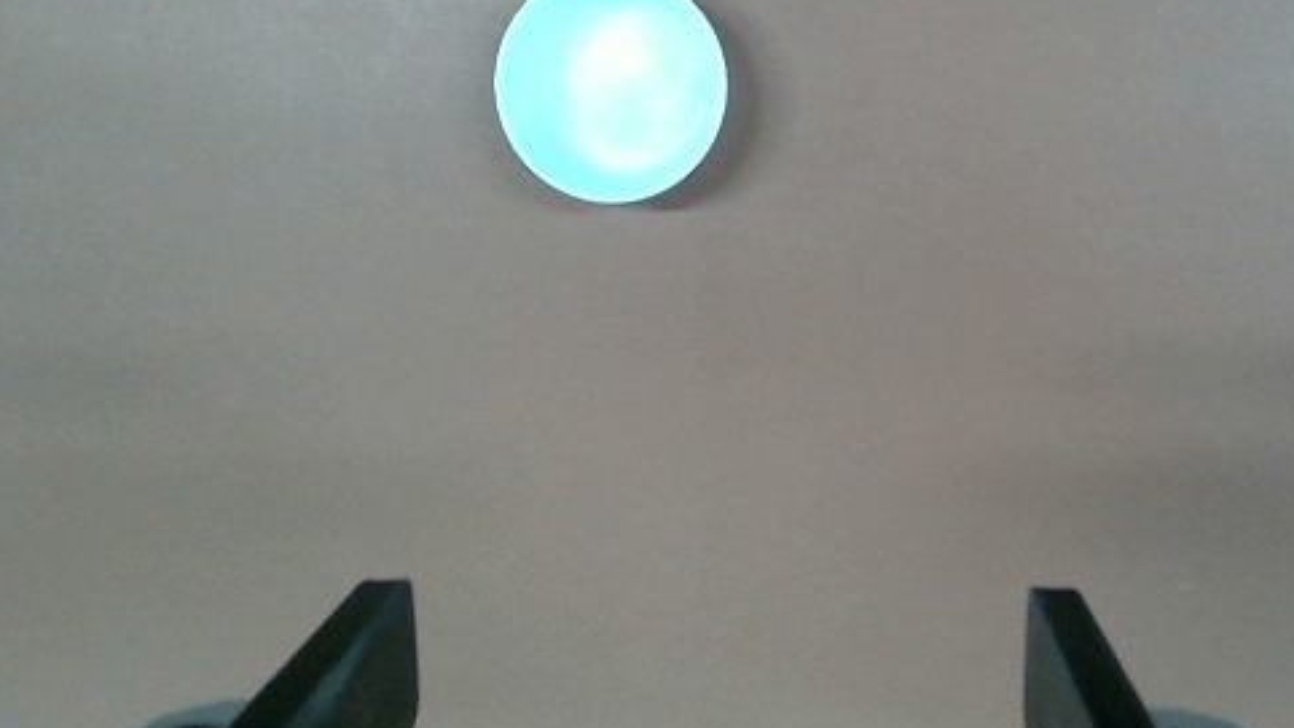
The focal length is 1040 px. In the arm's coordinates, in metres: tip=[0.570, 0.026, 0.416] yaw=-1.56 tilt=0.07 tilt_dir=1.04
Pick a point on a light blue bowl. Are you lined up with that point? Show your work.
Light blue bowl: at (610, 73)
Going straight down, the gripper lands at: (814, 277)
Offset right in the image ≈ -0.109 m
Offset up in the image ≈ 0.113 m
Image right, in the arm's axes = (cos(yaw), sin(yaw)) = (cos(-1.56), sin(-1.56)) = (0.011, -1.000)
Image up, in the arm's axes = (-sin(yaw), cos(yaw)) = (1.000, 0.011)
Move = offset right * image right + offset up * image up = -0.109 * (0.011, -1.000) + 0.113 * (1.000, 0.011) = (0.112, 0.110) m
Goal = tip + move = (0.570, 0.026) + (0.112, 0.110) = (0.682, 0.136) m
Distance to move = sqrt(0.112^2 + 0.110^2) = 0.157 m
Lined up (within 0.02 m)? 0.157 >= 0.02, so no
